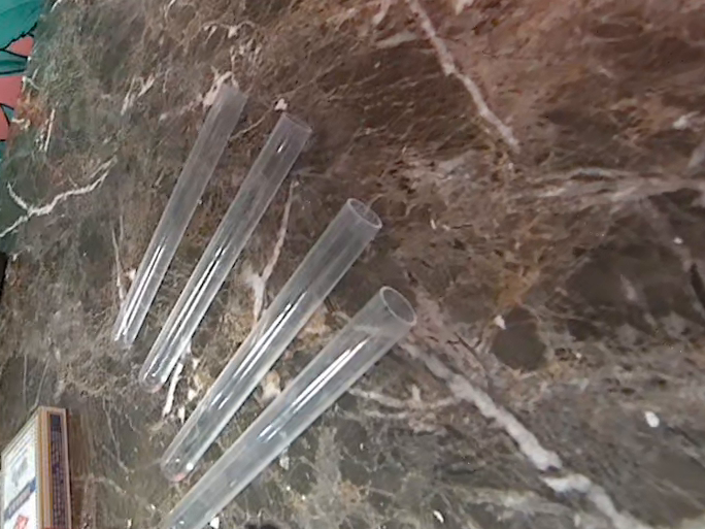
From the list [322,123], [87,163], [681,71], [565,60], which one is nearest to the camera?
[681,71]

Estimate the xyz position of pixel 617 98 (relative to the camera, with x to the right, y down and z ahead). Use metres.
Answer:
(0.072, -0.046, 0.218)

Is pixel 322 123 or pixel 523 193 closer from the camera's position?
pixel 523 193

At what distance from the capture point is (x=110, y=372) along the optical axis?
1.282ft

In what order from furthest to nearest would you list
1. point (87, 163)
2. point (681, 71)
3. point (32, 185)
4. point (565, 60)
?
point (32, 185) > point (87, 163) > point (565, 60) > point (681, 71)

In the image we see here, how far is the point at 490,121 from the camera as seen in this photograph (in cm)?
24.6

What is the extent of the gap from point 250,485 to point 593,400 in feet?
0.462

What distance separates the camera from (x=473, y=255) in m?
0.241

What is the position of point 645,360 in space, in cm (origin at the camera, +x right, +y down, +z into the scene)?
(6.9, 2.0, 20.3)

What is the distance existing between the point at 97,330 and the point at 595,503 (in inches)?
11.80

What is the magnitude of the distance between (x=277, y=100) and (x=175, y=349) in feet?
0.413

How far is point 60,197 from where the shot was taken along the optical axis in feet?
1.643

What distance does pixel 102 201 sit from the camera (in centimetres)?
44.7

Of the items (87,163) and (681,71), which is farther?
(87,163)

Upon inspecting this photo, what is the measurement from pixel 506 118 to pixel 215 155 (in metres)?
0.163

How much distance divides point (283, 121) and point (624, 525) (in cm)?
18.1

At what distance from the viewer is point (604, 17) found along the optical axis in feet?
0.738

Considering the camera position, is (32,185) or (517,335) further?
(32,185)

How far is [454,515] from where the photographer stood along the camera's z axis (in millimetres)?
230

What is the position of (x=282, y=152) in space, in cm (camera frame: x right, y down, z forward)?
(-3.3, -4.8, 31.2)

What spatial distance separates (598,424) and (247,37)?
0.797ft

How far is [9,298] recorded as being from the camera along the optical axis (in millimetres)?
532

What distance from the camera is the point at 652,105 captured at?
0.692 feet
